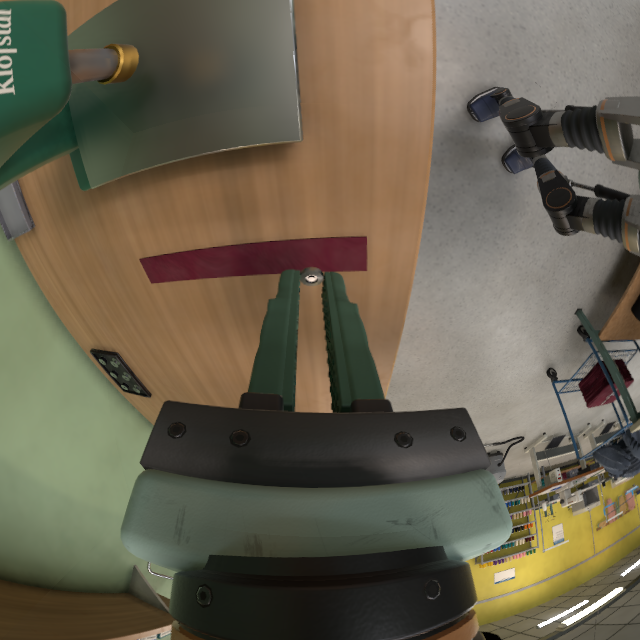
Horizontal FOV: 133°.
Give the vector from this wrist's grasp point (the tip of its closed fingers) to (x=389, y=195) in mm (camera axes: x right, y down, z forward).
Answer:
(68, -90, 59)

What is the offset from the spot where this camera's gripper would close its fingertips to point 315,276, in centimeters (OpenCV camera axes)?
(0.3, -0.4, -0.3)

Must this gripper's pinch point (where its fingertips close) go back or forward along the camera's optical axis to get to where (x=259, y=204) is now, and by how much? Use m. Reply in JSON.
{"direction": "forward", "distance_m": 0.077}

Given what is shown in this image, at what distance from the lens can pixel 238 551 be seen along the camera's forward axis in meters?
0.034

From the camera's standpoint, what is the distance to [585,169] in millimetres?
708

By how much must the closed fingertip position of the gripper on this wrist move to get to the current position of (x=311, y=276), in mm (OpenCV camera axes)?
(0, -3, -5)

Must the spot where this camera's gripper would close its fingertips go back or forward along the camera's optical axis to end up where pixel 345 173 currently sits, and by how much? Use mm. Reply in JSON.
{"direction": "forward", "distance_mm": 50}

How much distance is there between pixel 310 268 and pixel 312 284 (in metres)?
0.012

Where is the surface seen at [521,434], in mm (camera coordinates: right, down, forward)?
(2490, 1415, 2570)

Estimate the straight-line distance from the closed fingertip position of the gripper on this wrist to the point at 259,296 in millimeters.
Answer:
171

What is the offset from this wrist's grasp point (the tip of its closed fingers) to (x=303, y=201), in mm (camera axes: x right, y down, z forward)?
(-10, -87, 72)

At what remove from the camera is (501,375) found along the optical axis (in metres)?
1.764

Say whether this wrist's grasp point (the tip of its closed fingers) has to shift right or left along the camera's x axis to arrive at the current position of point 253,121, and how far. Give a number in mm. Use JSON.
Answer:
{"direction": "left", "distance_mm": 35}

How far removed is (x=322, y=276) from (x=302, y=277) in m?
0.012

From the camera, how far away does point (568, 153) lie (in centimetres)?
69.4

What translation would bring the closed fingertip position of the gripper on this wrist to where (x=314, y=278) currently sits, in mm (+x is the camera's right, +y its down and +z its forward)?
(2, -2, -4)

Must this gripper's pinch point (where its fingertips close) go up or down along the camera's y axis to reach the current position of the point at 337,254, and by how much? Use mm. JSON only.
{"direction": "up", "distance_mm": 44}

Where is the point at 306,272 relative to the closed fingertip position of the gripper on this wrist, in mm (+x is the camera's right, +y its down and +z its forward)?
(-3, -5, -8)

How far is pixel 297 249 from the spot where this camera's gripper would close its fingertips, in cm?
11.9

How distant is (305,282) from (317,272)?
0.44 inches
